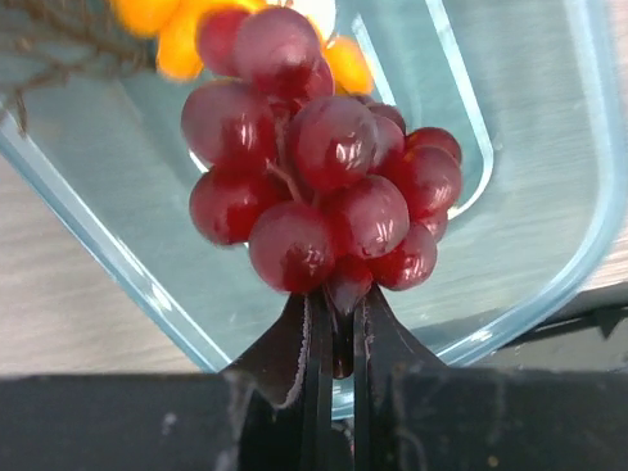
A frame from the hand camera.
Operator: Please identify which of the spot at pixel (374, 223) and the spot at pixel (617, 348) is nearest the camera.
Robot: the spot at pixel (374, 223)
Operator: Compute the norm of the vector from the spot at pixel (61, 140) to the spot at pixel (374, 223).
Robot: 22.7 cm
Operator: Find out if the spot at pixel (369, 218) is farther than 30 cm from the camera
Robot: no
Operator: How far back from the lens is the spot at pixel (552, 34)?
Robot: 30.0 cm
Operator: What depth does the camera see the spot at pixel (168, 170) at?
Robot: 29.8 cm
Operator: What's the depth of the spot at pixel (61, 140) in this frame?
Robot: 28.1 cm
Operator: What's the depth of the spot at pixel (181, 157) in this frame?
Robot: 29.7 cm
